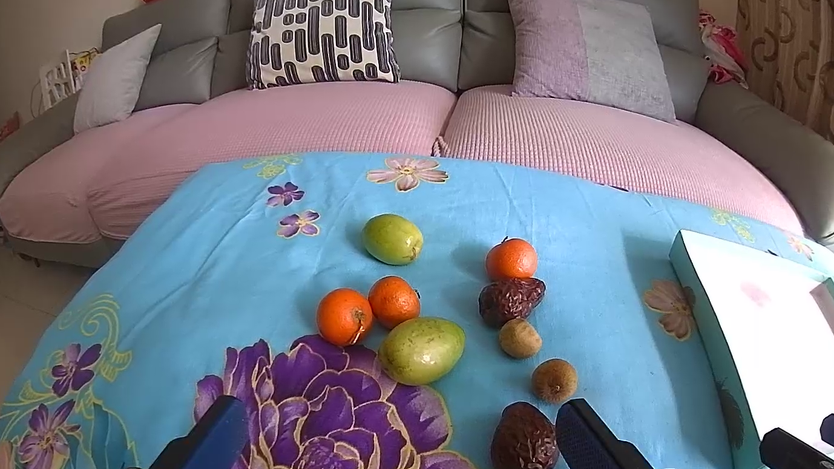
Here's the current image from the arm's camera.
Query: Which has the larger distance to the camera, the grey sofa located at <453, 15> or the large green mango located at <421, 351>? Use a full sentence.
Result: Of the grey sofa located at <453, 15> and the large green mango located at <421, 351>, the one farther from the camera is the grey sofa.
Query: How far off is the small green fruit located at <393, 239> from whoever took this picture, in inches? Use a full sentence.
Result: Relative to the camera, the small green fruit located at <393, 239> sits at a depth of 10.9 in.
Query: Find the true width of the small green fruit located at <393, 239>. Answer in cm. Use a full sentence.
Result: Edge to edge, the small green fruit located at <393, 239> spans 4.8 cm.
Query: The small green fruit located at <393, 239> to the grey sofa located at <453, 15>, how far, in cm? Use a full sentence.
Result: The grey sofa located at <453, 15> lies at a distance from the small green fruit located at <393, 239> of about 90.5 cm.
